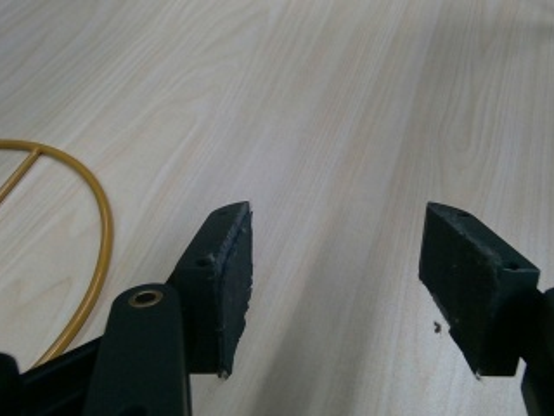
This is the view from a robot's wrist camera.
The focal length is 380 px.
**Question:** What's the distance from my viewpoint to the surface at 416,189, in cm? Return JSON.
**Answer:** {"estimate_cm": 20}

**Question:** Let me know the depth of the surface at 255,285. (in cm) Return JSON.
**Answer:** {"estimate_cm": 18}

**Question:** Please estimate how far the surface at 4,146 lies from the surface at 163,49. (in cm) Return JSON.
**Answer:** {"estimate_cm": 12}

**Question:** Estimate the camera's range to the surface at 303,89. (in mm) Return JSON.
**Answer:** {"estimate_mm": 247}

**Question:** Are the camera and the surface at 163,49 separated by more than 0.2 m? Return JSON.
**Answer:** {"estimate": true}

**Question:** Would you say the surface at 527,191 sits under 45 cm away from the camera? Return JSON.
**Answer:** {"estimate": true}

